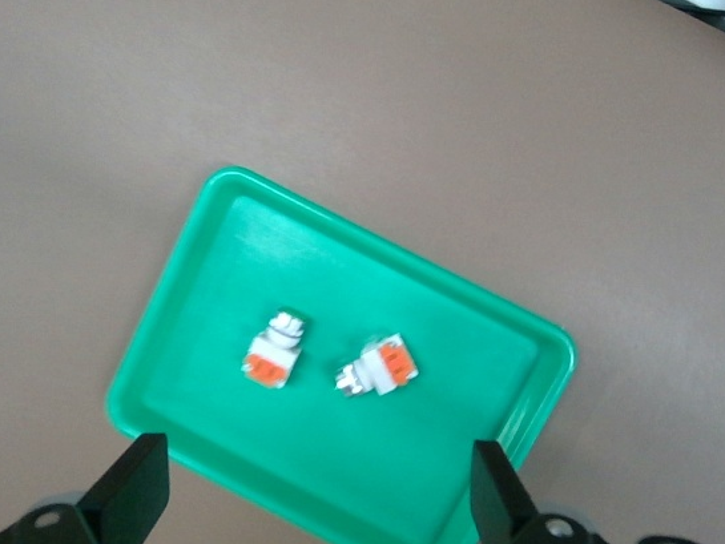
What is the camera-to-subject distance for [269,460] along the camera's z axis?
460 millimetres

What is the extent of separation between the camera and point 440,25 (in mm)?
422

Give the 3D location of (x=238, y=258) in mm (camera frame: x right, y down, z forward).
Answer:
(-107, -11, 444)

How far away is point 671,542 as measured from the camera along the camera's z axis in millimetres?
99

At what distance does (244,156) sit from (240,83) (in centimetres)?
6.1

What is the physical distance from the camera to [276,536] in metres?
0.463

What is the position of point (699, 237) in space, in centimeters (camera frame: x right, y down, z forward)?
(27.9, -2.9, 43.0)

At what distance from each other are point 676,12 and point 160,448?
484 mm

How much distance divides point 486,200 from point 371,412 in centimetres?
20.8

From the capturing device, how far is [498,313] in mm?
426

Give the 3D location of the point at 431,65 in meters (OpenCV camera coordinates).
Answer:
(0.057, -0.170, 0.425)

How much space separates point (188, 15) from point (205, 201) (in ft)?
0.524

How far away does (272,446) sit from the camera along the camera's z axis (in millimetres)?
458

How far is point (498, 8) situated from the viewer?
0.419 metres

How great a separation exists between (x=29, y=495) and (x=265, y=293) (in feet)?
0.967

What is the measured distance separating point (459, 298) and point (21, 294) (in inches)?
15.25

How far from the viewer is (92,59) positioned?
43.4cm

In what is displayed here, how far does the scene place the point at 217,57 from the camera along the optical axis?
43.1cm
